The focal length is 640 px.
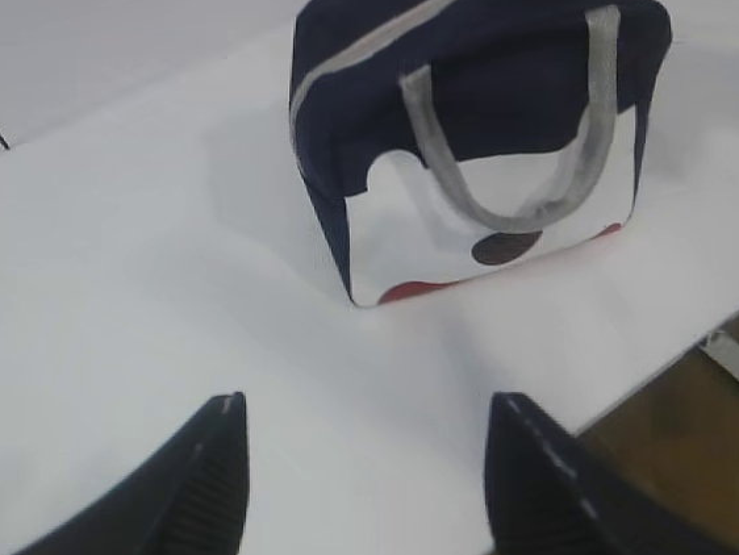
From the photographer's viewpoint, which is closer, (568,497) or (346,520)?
(568,497)

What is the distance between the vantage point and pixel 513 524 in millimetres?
103

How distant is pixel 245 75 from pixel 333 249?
34.4 centimetres

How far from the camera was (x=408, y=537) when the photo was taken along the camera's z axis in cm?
42.0

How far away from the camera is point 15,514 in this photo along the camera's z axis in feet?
1.500

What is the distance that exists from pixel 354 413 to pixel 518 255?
178 mm

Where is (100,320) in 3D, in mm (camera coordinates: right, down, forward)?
(-231, 37, 553)

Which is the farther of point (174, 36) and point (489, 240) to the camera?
point (174, 36)

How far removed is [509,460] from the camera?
10.3 cm

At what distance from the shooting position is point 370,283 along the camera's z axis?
502mm

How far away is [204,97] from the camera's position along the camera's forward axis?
2.384 feet

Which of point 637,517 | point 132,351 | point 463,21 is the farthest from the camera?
point 132,351

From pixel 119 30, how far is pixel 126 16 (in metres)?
0.018

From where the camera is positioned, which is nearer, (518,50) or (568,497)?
(568,497)

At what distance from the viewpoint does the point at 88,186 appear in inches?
25.91

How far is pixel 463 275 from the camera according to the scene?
1.685 feet

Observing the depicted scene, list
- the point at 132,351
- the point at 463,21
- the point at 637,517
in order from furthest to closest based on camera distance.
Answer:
the point at 132,351 > the point at 463,21 > the point at 637,517

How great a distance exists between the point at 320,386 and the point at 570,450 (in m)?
0.407

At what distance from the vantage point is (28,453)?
48.5cm

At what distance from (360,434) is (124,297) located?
0.250 m

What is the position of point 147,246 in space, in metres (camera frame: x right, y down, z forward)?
(-0.207, -0.029, 0.600)

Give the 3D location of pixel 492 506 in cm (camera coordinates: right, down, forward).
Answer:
(2.2, 4.0, 11.5)

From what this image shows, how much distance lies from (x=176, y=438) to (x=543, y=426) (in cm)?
5.7
